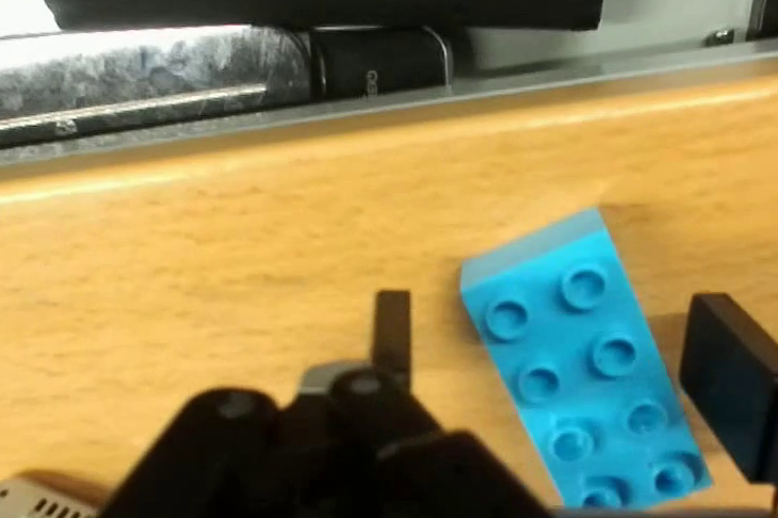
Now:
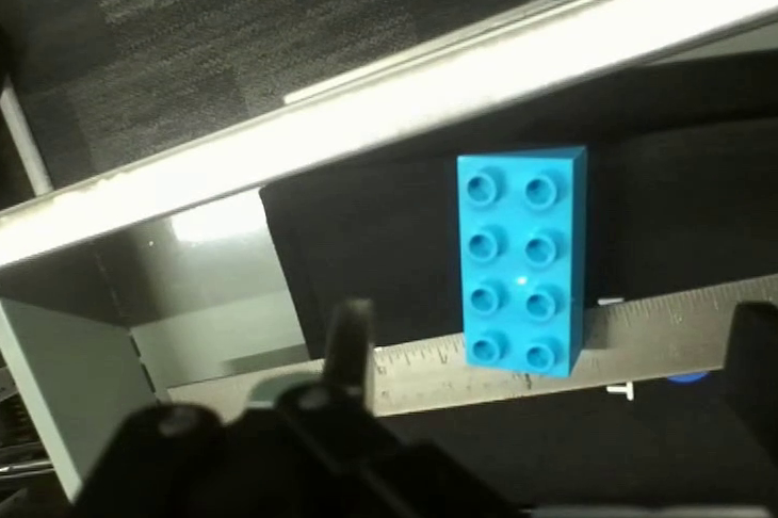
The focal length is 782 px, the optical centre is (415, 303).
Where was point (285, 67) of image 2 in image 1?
out of view
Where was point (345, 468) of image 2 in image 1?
on the gripper
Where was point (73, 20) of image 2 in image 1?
out of view
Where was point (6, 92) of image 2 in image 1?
out of view
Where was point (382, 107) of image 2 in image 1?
out of view
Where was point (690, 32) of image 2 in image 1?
out of view
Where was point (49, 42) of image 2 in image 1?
out of view
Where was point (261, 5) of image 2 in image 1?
out of view
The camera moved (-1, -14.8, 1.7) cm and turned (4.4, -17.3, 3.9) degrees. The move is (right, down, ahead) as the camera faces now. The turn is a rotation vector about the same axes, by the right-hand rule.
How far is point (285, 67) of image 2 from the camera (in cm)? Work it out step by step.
Match in image 1: out of view, so can't triangulate
Depth by eye ≈ 124.8 cm
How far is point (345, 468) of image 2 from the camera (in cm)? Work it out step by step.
Match in image 1: it moves with the camera, so can't triangulate
Depth by eye ≈ 9.6 cm
